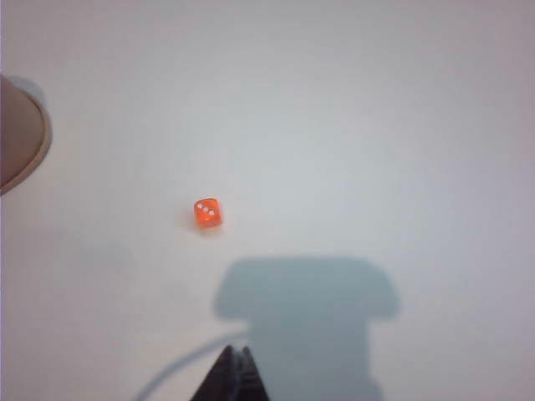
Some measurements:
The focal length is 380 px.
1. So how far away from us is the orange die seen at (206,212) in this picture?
7.4 in
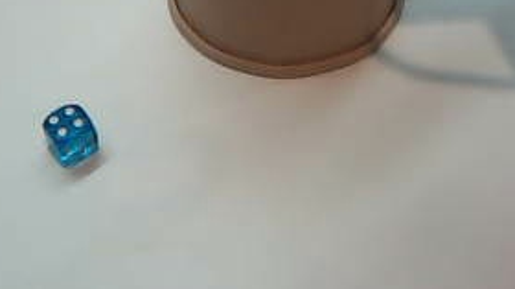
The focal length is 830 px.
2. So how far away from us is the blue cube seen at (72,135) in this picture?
8.6 in
